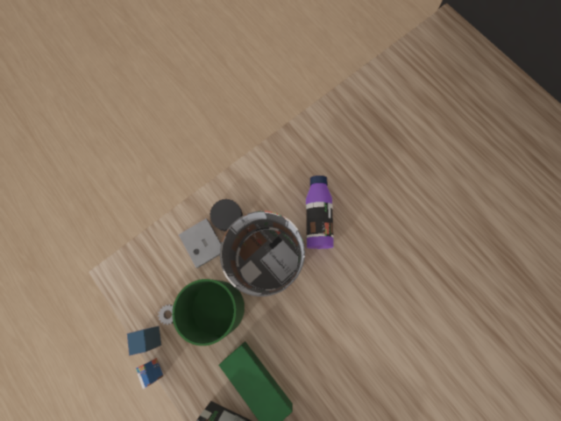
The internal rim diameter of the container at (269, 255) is 0.113 metres.
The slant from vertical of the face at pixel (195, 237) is 90 deg.
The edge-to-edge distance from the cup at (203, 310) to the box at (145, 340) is 0.054 metres.
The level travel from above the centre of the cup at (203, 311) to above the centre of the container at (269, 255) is 0.114 metres.
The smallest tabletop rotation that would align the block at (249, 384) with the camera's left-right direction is 50 deg.
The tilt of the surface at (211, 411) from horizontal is 90 deg.
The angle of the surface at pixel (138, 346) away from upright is 90 deg.
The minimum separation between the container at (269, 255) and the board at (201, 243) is 0.021 metres.
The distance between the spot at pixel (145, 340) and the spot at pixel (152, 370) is 0.053 metres.
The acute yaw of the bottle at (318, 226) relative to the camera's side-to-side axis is 90 deg.
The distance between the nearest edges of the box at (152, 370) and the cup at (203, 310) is 0.077 metres.
